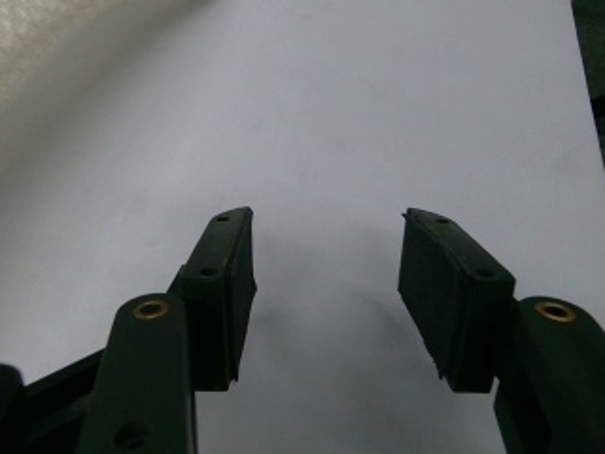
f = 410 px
**Question:** how far away is pixel column 554, row 108 from the camera in this shot
Use cm. A rough figure will do. Leave out the unit.
**Answer:** 17

**Question:** Let me know the depth of pixel column 501, row 21. Use cm. A rough figure will do. Leave out the unit.
**Answer:** 20

**Question:** Kindly provide the distance between pixel column 501, row 21 and pixel column 87, row 76. Use cm. A rough figure will do. Leave out the unit.
**Answer:** 19

**Question:** Please tell me whether pixel column 216, row 379 or pixel column 16, row 258 is farther from the camera.
**Answer:** pixel column 16, row 258

**Question:** Is pixel column 16, row 201 more distant from the camera than 26 centimeters? Write 1 for yes and 0 for no.
**Answer:** 0

**Question:** What's the range from the camera to pixel column 384, row 176 (cm)? A rough figure will do. Leave out the unit.
**Answer:** 15

